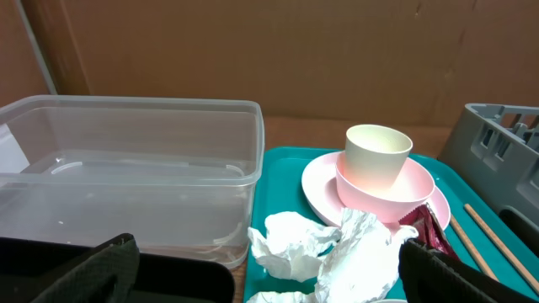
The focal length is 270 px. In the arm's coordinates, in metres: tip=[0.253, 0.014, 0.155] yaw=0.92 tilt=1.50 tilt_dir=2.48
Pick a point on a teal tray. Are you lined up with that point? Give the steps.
Teal tray: pixel (280, 197)
Where the gripper would land, going straight down: below the image
Offset right in the image: about 0.024 m
Offset up in the image: about 0.224 m
Image right, in the arm's axes = (cos(yaw), sin(yaw)) = (cos(0.92), sin(0.92)) = (0.606, 0.796)
Image up, in the arm's axes = (-sin(yaw), cos(yaw)) = (-0.796, 0.606)
Move = offset right * image right + offset up * image up = 0.024 * (0.606, 0.796) + 0.224 * (-0.796, 0.606) = (-0.164, 0.155) m
New position = tip + move = (0.253, 0.014) + (-0.164, 0.155) = (0.089, 0.169) m
Distance to move = sqrt((-0.164)^2 + 0.155^2) = 0.226 m
Lined up (within 0.02 m)? 0.226 >= 0.02, so no
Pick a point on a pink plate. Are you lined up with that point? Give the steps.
Pink plate: pixel (318, 183)
Where the gripper would land, going straight down: below the image
Offset right in the image: about 0.079 m
Offset up in the image: about 0.248 m
Image right, in the arm's axes = (cos(yaw), sin(yaw)) = (cos(0.92), sin(0.92)) = (0.606, 0.796)
Image up, in the arm's axes = (-sin(yaw), cos(yaw)) = (-0.796, 0.606)
Move = offset right * image right + offset up * image up = 0.079 * (0.606, 0.796) + 0.248 * (-0.796, 0.606) = (-0.150, 0.213) m
New position = tip + move = (0.253, 0.014) + (-0.150, 0.213) = (0.103, 0.227) m
Distance to move = sqrt((-0.150)^2 + 0.213^2) = 0.261 m
Lined up (within 0.02 m)? 0.261 >= 0.02, so no
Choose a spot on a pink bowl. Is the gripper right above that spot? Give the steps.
Pink bowl: pixel (392, 203)
Where the gripper would land, going straight down: below the image
Offset right in the image: about 0.141 m
Offset up in the image: about 0.164 m
Image right, in the arm's axes = (cos(yaw), sin(yaw)) = (cos(0.92), sin(0.92)) = (0.606, 0.796)
Image up, in the arm's axes = (-sin(yaw), cos(yaw)) = (-0.796, 0.606)
Move = offset right * image right + offset up * image up = 0.141 * (0.606, 0.796) + 0.164 * (-0.796, 0.606) = (-0.045, 0.212) m
New position = tip + move = (0.253, 0.014) + (-0.045, 0.212) = (0.208, 0.226) m
Distance to move = sqrt((-0.045)^2 + 0.212^2) = 0.217 m
Lined up (within 0.02 m)? 0.217 >= 0.02, so no
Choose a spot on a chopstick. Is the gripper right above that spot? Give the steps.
Chopstick: pixel (494, 239)
Where the gripper would land, going straight down: below the image
Offset right in the image: about 0.274 m
Offset up in the image: about 0.157 m
Image right, in the arm's axes = (cos(yaw), sin(yaw)) = (cos(0.92), sin(0.92)) = (0.606, 0.796)
Image up, in the arm's axes = (-sin(yaw), cos(yaw)) = (-0.796, 0.606)
Move = offset right * image right + offset up * image up = 0.274 * (0.606, 0.796) + 0.157 * (-0.796, 0.606) = (0.041, 0.313) m
New position = tip + move = (0.253, 0.014) + (0.041, 0.313) = (0.294, 0.327) m
Distance to move = sqrt(0.041^2 + 0.313^2) = 0.316 m
Lined up (within 0.02 m)? 0.316 >= 0.02, so no
